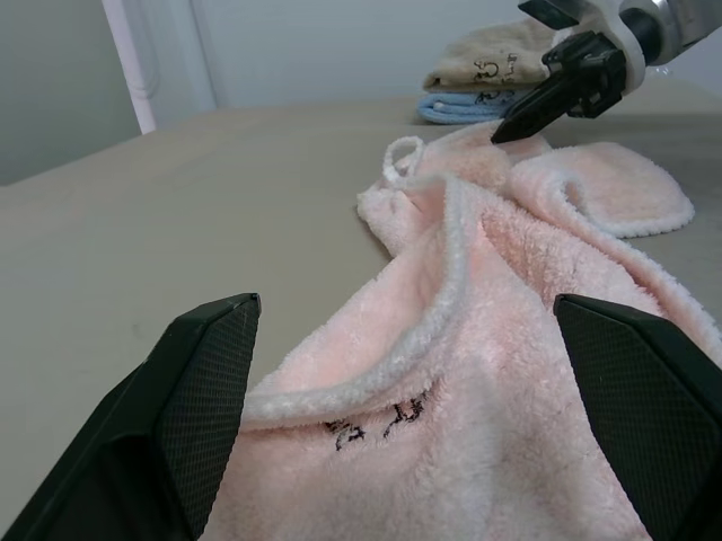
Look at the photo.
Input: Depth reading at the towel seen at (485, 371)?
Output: 5.4 inches
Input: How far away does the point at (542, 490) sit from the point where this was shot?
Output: 4.4 inches
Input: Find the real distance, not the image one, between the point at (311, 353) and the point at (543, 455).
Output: 3.0 inches
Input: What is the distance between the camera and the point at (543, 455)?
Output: 4.6 inches
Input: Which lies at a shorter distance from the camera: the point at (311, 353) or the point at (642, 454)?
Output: the point at (642, 454)
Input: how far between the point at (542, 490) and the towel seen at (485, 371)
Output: 1.4 inches
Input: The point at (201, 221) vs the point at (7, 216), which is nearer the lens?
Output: the point at (201, 221)
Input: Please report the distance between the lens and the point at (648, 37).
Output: 12.1 inches
